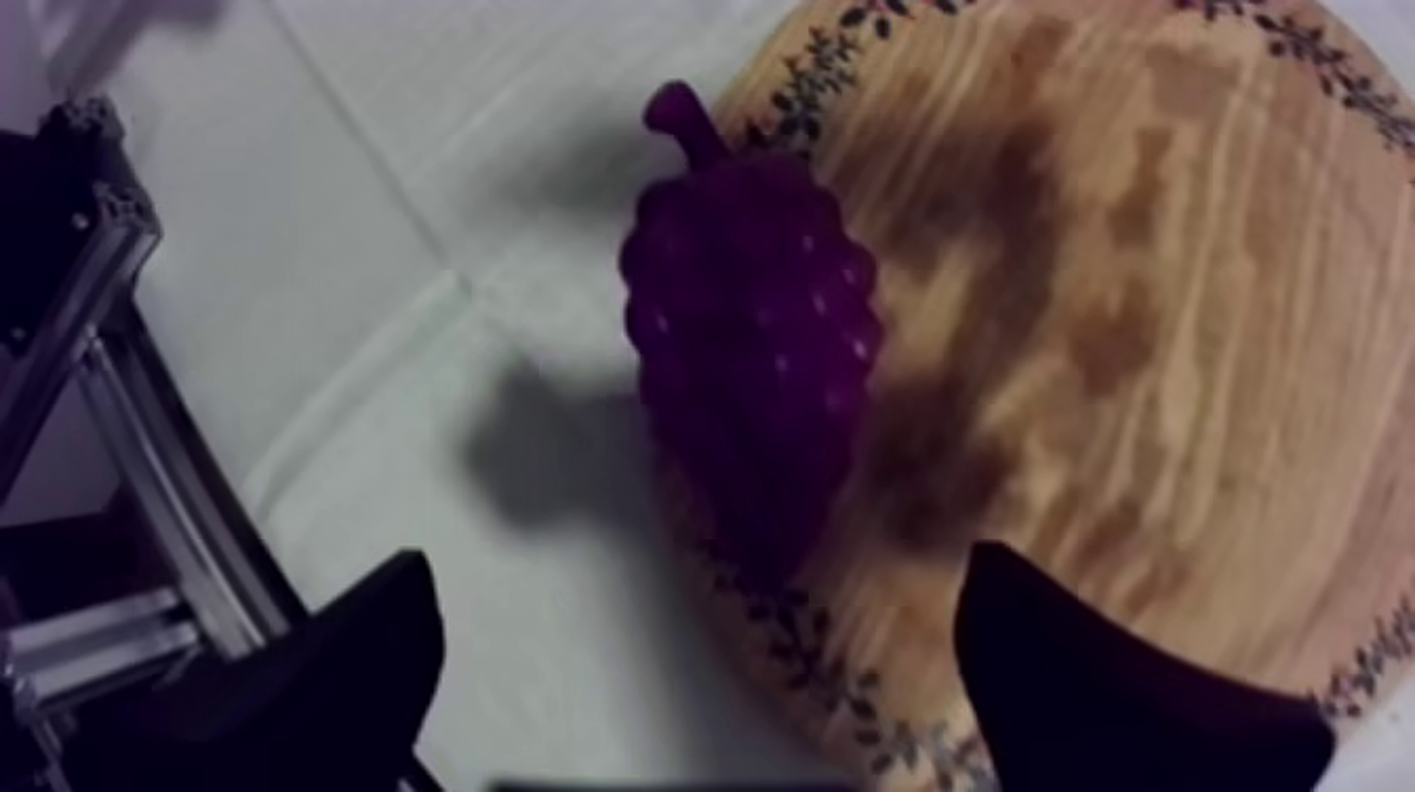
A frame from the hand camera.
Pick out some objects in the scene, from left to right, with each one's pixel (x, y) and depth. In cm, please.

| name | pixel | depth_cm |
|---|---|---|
| metal frame | [230, 595] | 27.3 |
| purple grape bunch | [754, 329] | 18.9 |
| round wooden board | [1146, 300] | 22.7 |

